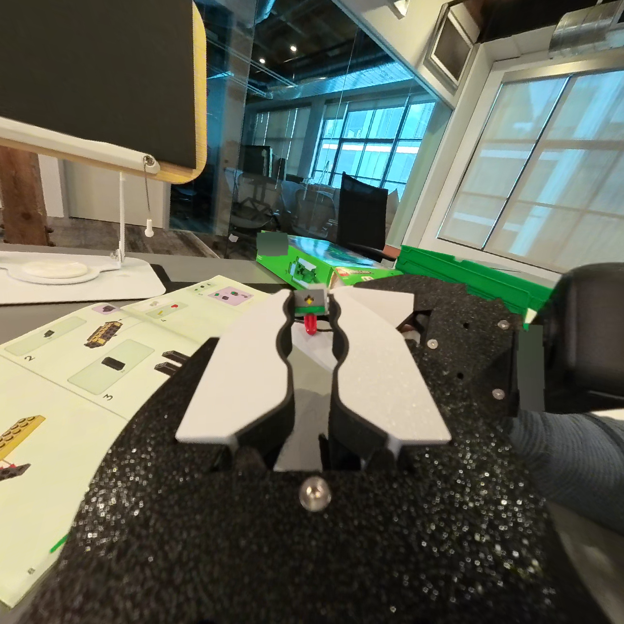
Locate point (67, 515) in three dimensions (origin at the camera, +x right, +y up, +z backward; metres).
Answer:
(-0.125, -0.104, -0.134)

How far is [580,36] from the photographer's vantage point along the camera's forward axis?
236.2 cm

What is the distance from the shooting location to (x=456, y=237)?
4017 mm

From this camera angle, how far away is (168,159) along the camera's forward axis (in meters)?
0.345

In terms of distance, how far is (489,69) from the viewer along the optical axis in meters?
3.460

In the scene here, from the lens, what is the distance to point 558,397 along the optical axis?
3.88 inches

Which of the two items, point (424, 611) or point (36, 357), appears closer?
point (424, 611)

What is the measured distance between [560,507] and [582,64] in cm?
473.9

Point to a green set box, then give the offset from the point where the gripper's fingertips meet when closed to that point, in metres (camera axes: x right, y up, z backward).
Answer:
(314, 263), offset (0.004, 0.081, -0.342)

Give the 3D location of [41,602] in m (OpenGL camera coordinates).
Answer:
(-0.043, -0.046, -0.041)

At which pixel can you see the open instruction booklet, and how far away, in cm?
(84, 354), 22.3 cm

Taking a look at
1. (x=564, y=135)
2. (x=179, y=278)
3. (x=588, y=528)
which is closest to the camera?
(x=588, y=528)

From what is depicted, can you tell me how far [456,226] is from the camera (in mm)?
4008

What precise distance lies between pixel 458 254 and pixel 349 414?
14.919ft

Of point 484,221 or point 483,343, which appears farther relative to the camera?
point 484,221

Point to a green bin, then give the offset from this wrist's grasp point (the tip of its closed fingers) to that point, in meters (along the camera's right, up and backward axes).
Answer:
(473, 277), offset (0.287, 0.053, -0.322)

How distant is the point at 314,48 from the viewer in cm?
416.1

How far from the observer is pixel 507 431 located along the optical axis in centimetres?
20.7

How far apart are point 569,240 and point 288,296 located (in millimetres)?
4317

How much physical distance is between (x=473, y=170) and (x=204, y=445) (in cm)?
488.5

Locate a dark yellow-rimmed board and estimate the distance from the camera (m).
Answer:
[101, 84], 0.292 m
